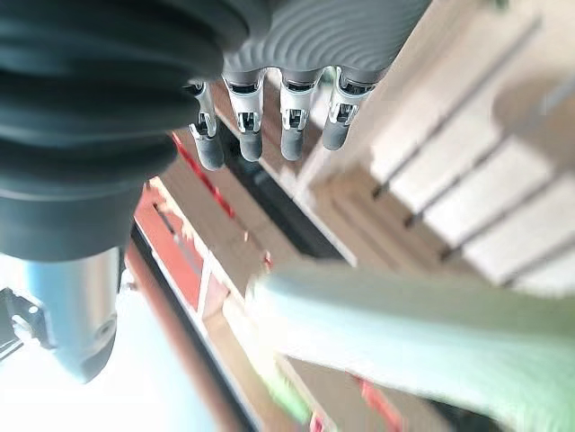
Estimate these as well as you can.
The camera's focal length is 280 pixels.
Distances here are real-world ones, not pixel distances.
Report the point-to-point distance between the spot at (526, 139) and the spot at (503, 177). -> 55 millimeters
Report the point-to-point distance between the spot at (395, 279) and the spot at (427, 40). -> 352 millimeters
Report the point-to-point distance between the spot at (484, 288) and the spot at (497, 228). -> 416 millimeters
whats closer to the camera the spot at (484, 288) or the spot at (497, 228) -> The spot at (484, 288)
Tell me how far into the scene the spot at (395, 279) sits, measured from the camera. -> 96 millimeters
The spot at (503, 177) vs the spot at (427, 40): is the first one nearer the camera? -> No
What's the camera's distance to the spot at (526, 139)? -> 377 millimeters
